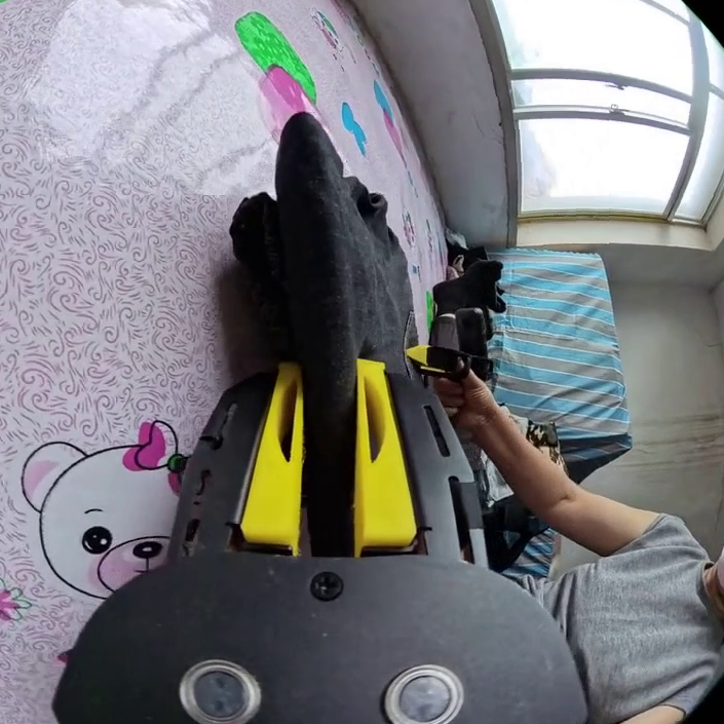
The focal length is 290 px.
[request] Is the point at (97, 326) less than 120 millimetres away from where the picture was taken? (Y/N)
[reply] Y.
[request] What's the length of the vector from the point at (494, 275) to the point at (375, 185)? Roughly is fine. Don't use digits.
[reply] Four hundred eighty-five millimetres.
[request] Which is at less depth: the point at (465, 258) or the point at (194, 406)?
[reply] The point at (194, 406).
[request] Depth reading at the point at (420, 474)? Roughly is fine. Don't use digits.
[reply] Seventy-seven millimetres.
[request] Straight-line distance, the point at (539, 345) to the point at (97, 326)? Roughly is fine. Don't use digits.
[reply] One thousand four hundred seventy-five millimetres.
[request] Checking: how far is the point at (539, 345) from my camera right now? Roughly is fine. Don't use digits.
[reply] One thousand two hundred twenty-one millimetres.
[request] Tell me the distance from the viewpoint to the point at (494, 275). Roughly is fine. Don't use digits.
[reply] Seven hundred twelve millimetres.
